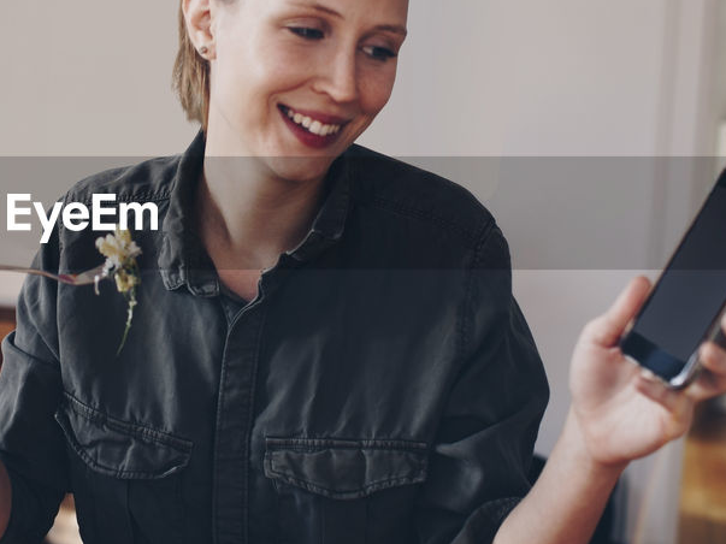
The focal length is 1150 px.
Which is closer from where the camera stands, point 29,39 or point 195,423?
point 195,423

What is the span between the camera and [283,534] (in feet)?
3.94

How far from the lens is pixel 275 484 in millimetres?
1189

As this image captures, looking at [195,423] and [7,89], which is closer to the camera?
[195,423]

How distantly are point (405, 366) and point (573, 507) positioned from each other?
285 mm

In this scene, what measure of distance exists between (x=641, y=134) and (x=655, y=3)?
27 cm

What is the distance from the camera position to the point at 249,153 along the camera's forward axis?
1.21 metres

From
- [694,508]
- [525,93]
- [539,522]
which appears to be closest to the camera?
[539,522]

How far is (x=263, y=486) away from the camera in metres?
1.19

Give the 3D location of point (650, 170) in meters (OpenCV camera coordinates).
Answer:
(0.59, -0.21, 2.48)

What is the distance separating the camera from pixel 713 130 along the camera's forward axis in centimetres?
468

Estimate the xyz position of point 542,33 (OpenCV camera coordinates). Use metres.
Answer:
(0.37, -0.50, 2.46)

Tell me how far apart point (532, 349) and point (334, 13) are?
399 millimetres

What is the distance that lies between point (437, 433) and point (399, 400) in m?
0.05

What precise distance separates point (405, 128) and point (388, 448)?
1.40 m

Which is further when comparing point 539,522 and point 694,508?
point 694,508

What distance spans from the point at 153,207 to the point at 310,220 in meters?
0.17

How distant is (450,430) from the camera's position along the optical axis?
3.90 ft

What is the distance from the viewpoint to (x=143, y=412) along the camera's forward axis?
47.3 inches

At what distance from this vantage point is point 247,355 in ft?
3.95

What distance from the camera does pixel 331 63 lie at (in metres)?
1.15

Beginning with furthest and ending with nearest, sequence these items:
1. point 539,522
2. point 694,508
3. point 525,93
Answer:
point 694,508 > point 525,93 > point 539,522

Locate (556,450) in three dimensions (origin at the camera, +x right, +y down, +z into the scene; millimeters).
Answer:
(152, 142, 960)
